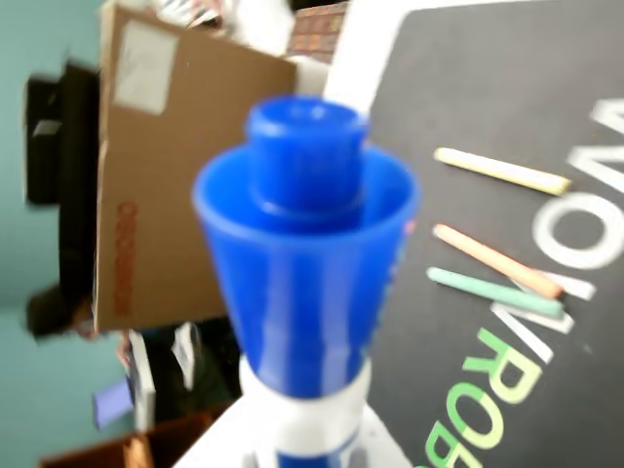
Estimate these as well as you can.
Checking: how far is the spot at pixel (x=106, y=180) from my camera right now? 40.2 cm.
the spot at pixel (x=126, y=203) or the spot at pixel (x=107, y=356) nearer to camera The spot at pixel (x=126, y=203).
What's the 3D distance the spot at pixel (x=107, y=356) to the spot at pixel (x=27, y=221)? 120.1 cm.
